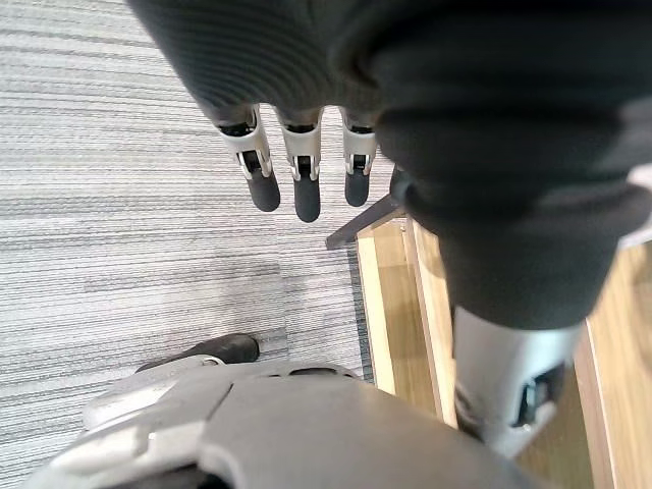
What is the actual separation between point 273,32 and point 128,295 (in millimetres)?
521

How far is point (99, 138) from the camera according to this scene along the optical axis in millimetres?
481

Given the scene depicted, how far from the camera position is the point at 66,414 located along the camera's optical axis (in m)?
0.431

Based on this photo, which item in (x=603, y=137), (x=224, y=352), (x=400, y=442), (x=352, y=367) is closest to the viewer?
(x=603, y=137)

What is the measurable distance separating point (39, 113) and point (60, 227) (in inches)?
7.02

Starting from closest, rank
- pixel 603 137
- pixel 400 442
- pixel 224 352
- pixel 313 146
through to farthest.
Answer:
pixel 603 137
pixel 400 442
pixel 313 146
pixel 224 352

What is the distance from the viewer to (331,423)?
0.074 m

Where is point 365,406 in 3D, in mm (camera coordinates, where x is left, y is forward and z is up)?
(-9, 83, -42)

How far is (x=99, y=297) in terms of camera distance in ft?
1.505

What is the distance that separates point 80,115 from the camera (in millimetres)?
477

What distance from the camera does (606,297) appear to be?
0.668 feet

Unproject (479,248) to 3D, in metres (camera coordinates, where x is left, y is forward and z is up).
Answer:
(-0.026, 0.054, 0.001)

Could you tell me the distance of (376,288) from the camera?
495 millimetres

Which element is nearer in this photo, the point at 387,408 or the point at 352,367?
the point at 387,408

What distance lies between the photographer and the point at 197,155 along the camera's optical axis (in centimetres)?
52.4

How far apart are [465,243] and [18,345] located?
608 mm

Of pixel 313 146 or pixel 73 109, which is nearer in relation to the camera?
pixel 313 146

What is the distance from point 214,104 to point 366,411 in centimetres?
9.7

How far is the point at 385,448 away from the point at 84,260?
54.9 centimetres

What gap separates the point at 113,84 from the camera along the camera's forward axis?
49.6cm

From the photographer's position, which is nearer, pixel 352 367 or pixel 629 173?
pixel 629 173

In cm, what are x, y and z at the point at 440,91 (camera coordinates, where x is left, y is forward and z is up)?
(-1.6, 4.7, 2.5)

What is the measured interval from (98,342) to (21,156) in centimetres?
29.7
